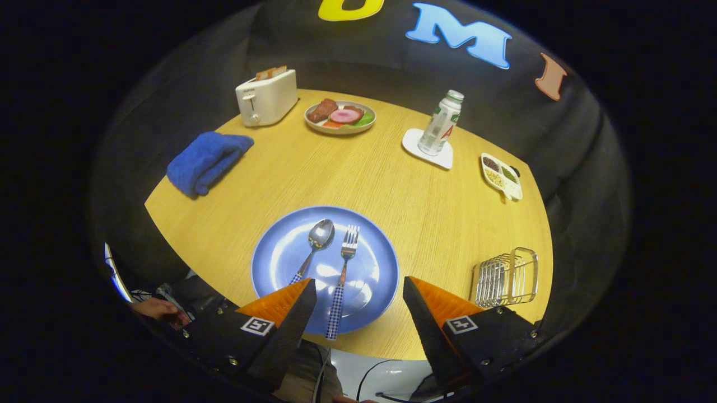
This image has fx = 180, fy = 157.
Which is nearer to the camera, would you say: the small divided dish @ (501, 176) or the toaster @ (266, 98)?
The toaster.
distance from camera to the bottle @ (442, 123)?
32.3 cm.
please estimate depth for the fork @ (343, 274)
23.1 cm.
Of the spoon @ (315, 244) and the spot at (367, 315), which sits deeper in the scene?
The spoon @ (315, 244).
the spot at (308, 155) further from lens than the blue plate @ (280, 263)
Yes.
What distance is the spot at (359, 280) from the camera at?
23.1 cm.
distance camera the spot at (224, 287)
19.3 cm.
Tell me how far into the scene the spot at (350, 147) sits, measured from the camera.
40.3 cm.
